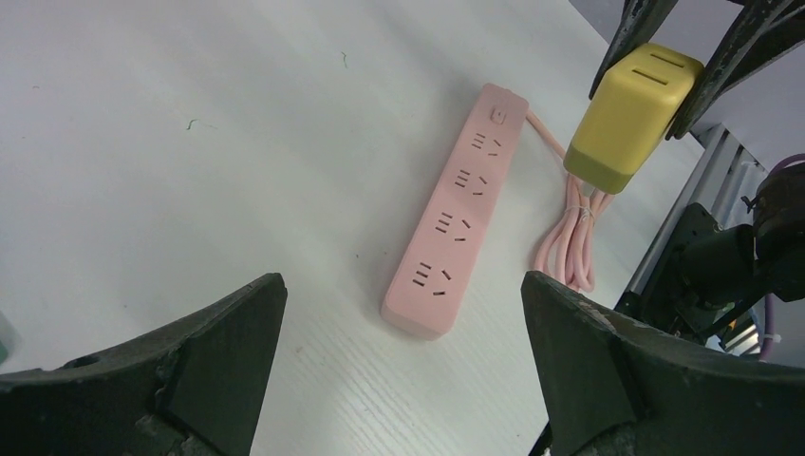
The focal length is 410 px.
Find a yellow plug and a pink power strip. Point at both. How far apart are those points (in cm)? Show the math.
Yellow plug: at (646, 85), depth: about 13.5 cm
Pink power strip: at (431, 279), depth: about 25.3 cm
Offset across the image: about 10.2 cm
Depth offset = 25.3 - 13.5 = 11.8 cm
Distance = sqrt(offset across the image^2 + depth offset^2) = sqrt(10.2^2 + 11.8^2) = 15.6 cm
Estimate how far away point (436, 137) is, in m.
0.34
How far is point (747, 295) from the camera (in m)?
0.35
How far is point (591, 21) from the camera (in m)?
0.58
